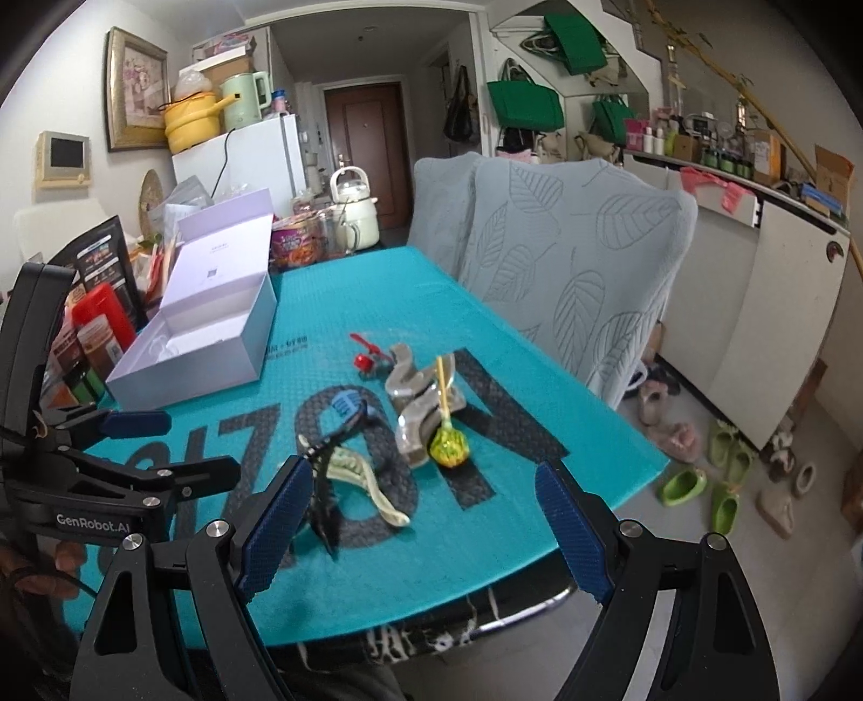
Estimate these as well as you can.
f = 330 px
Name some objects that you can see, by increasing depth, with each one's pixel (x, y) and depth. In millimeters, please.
black hair clip: [323, 516], 206 mm
yellow lollipop: [449, 447], 220 mm
gray covered chair: [583, 259], 404 mm
white cardboard box: [209, 332], 457 mm
white electric kettle: [357, 228], 607 mm
green clog: [691, 481], 839 mm
gray covered chair: [442, 222], 882 mm
green handbag: [518, 102], 1374 mm
green handbag: [610, 111], 1460 mm

